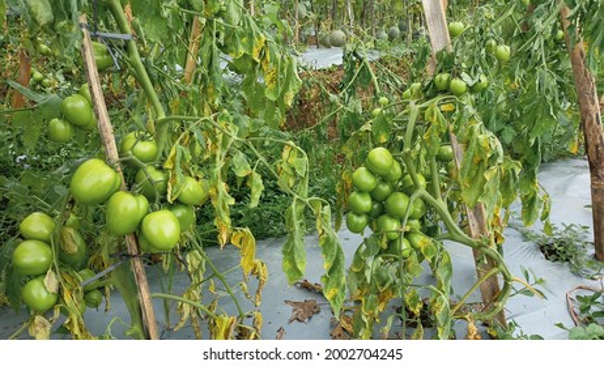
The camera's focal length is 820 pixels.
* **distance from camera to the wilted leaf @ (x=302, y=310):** 161 cm
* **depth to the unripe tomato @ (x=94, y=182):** 103 cm
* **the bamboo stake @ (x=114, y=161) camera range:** 106 cm
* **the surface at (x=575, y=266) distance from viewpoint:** 180 cm
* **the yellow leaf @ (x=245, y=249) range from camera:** 119 cm
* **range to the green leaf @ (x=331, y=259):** 115 cm
